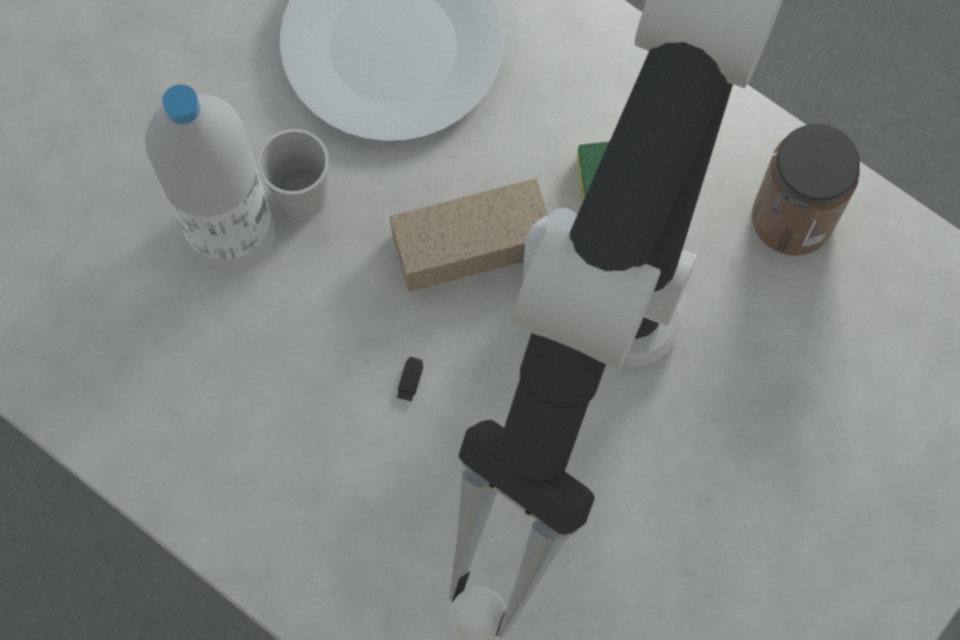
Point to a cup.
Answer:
(296, 171)

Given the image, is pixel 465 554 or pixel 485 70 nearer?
pixel 465 554

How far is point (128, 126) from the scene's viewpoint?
1.798m

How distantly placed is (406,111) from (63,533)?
0.919 m

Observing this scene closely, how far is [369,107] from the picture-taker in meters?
1.795

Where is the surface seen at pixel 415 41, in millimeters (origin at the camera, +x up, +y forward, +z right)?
(291, 1821, -67)

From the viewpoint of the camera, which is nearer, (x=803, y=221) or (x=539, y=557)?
(x=539, y=557)

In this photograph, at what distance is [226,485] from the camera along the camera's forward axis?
5.515ft

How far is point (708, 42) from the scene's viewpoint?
1.088m

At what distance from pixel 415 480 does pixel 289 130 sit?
36.1cm

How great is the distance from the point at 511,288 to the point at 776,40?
1032 millimetres

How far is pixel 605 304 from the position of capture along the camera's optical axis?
43.56 inches

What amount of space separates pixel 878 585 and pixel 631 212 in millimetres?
688

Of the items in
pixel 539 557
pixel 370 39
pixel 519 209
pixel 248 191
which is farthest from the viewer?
pixel 370 39

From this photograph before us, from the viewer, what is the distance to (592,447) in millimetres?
1691

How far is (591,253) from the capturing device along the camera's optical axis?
111.4 centimetres

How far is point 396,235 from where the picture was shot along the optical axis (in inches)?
67.08

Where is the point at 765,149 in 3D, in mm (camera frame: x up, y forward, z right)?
(175, 1787, 293)

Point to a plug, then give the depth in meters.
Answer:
[410,378], 1.705 meters
